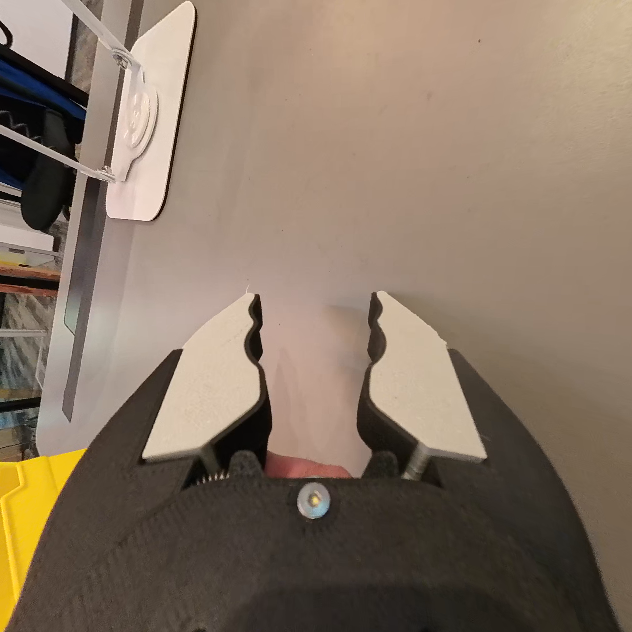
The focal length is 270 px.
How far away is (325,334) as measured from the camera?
6.41 inches

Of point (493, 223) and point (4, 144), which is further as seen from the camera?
point (4, 144)

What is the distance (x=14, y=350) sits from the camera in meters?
4.011

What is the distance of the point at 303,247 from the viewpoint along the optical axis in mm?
176

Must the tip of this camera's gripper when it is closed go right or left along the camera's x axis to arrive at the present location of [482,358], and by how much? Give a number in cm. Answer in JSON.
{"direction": "right", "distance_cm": 7.3}

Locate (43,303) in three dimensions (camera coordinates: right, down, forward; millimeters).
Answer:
(-3383, -149, 3298)

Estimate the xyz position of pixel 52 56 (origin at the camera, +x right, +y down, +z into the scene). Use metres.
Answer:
(-2.971, -2.933, 2.993)

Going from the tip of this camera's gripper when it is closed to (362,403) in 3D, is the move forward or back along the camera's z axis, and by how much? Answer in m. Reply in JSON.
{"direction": "back", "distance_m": 0.068}

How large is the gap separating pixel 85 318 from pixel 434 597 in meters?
0.525

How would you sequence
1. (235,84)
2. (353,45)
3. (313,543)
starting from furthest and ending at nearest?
(235,84)
(353,45)
(313,543)

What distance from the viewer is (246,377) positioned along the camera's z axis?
79 mm

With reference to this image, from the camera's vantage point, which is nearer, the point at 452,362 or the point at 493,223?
the point at 452,362

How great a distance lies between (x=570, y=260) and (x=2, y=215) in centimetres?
466.2

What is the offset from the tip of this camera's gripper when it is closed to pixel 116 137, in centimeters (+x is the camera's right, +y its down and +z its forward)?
(-27.6, -23.6, 22.3)

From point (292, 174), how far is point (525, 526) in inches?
7.95

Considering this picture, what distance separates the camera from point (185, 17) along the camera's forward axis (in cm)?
27.4

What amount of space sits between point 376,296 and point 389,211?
0.056 metres

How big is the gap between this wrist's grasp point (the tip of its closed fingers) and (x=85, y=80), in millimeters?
4439

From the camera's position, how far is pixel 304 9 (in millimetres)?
187

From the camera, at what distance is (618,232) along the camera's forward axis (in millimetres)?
95

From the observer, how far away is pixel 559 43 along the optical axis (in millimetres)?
107

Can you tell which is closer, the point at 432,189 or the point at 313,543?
the point at 313,543

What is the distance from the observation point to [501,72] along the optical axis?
118 mm

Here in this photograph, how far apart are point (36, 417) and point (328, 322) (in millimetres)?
4382

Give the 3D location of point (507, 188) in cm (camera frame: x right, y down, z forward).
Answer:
(8.3, -5.5, 11.5)

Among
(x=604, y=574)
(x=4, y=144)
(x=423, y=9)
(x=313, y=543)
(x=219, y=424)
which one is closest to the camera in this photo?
(x=313, y=543)
